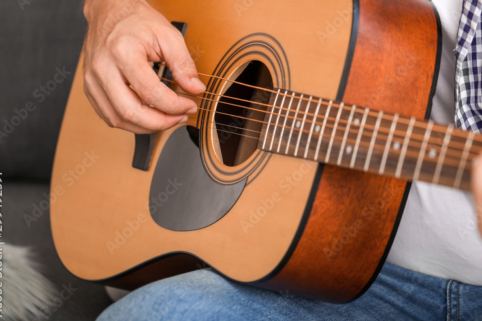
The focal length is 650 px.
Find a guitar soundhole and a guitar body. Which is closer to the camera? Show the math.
Guitar soundhole: at (242, 113), depth ≈ 66.5 cm
Guitar body: at (263, 186), depth ≈ 58.4 cm
Comparison: 58.4 < 66.5
Answer: guitar body
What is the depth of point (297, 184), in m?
0.567
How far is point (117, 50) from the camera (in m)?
0.673
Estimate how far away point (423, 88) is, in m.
0.598
